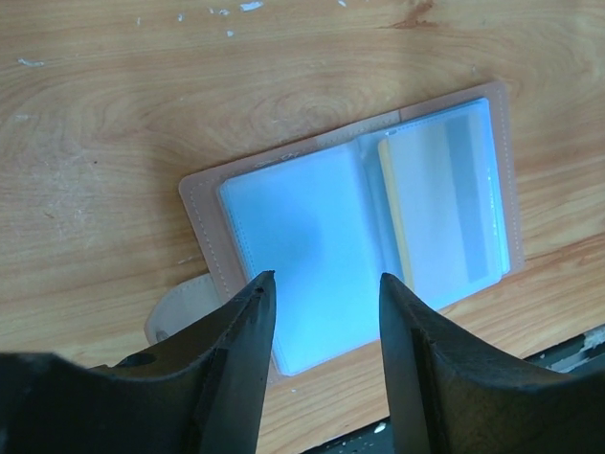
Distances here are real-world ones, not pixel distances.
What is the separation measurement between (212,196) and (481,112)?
130 millimetres

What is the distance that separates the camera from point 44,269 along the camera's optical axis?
6.27 inches

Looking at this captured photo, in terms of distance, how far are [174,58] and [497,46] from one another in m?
0.150

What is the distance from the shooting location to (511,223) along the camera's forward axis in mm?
221

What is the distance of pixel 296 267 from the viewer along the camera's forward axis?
0.181 m

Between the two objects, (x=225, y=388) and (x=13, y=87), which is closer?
(x=225, y=388)

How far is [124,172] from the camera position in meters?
0.160

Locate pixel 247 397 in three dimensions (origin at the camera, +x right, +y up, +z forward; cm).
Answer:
(-1.3, -3.9, 9.6)

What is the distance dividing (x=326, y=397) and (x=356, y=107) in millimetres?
144

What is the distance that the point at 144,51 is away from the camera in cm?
15.3

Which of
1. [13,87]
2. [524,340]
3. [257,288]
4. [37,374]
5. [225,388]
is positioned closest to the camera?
[37,374]

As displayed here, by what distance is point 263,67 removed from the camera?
0.167 m

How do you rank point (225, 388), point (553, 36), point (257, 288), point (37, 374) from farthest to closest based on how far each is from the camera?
1. point (553, 36)
2. point (257, 288)
3. point (225, 388)
4. point (37, 374)

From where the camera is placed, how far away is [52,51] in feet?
0.477

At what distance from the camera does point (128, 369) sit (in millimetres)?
67

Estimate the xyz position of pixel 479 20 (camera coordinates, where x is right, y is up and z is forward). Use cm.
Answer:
(8.4, 9.8, 19.0)

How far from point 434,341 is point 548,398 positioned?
1.80 inches

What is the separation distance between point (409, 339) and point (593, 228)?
0.733 feet

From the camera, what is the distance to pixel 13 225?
0.153 metres

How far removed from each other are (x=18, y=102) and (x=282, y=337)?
0.434ft

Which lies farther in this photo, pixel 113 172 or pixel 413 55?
pixel 413 55

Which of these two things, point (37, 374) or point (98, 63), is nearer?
point (37, 374)

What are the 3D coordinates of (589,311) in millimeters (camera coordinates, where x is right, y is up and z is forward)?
(192, -57, 262)
